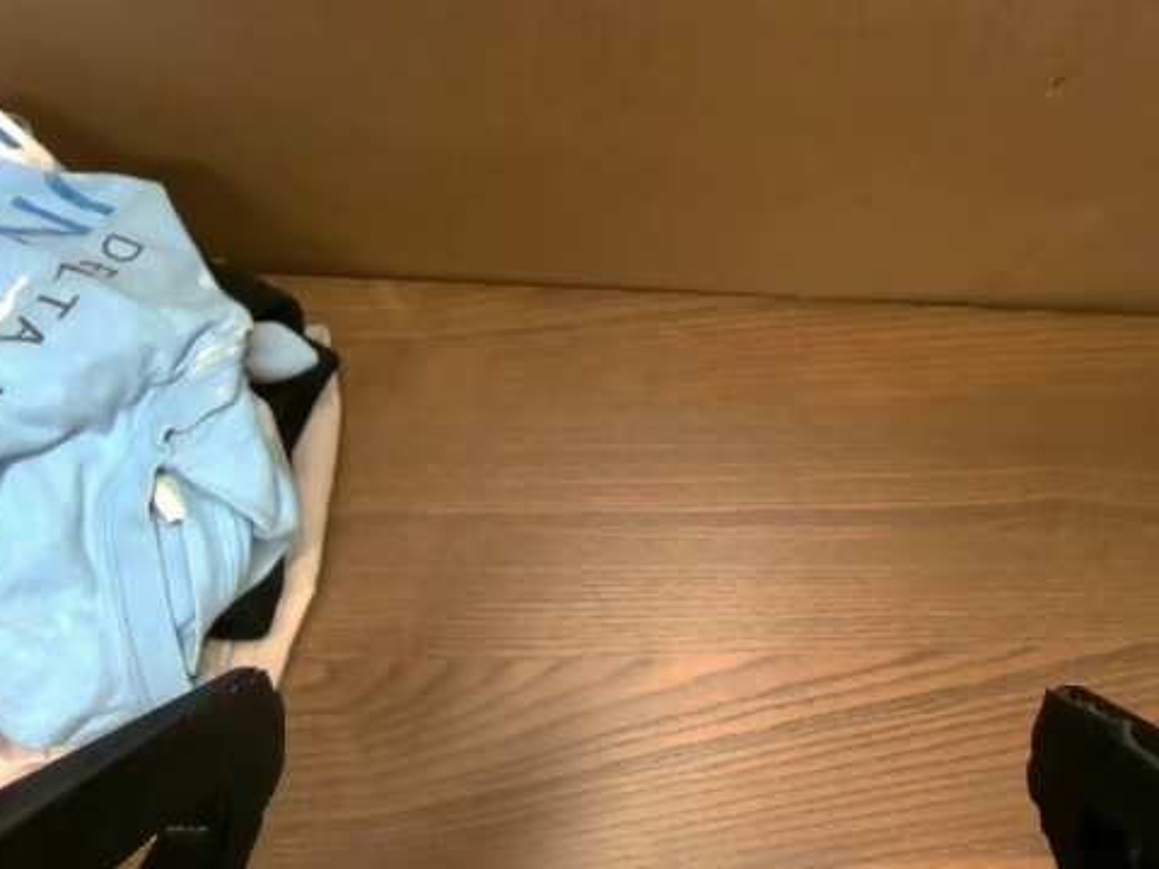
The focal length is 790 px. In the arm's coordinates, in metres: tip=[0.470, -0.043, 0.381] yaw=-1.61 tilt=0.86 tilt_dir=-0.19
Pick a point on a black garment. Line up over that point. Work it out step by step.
Black garment: at (254, 623)
Spot straight below the gripper: (536, 746)
Offset right in the image ≈ -0.137 m
Offset up in the image ≈ 0.051 m
Image right, in the arm's axes = (cos(yaw), sin(yaw)) = (cos(-1.61), sin(-1.61)) = (-0.039, -0.999)
Image up, in the arm's axes = (-sin(yaw), cos(yaw)) = (0.999, -0.039)
Move = offset right × image right + offset up × image up = -0.137 × (-0.039, -0.999) + 0.051 × (0.999, -0.039) = (0.056, 0.135) m
Target = tip + move = (0.470, -0.043) + (0.056, 0.135) = (0.526, 0.092) m
Length of the move = √(0.056² + 0.135²) = 0.146 m
Lined up before the move (within 0.02 m)? 0.146 ≥ 0.02, so no
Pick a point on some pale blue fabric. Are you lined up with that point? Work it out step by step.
Pale blue fabric: at (66, 327)
Spot straight below the gripper: (536, 746)
Offset right in the image ≈ -0.193 m
Offset up in the image ≈ 0.142 m
Image right, in the arm's axes = (cos(yaw), sin(yaw)) = (cos(-1.61), sin(-1.61)) = (-0.039, -0.999)
Image up, in the arm's axes = (-sin(yaw), cos(yaw)) = (0.999, -0.039)
Move = offset right × image right + offset up × image up = -0.193 × (-0.039, -0.999) + 0.142 × (0.999, -0.039) = (0.149, 0.187) m
Target = tip + move = (0.470, -0.043) + (0.149, 0.187) = (0.619, 0.144) m
Length of the move = √(0.149² + 0.187²) = 0.239 m
Lined up (within 0.02 m)? 0.239 ≥ 0.02, so no
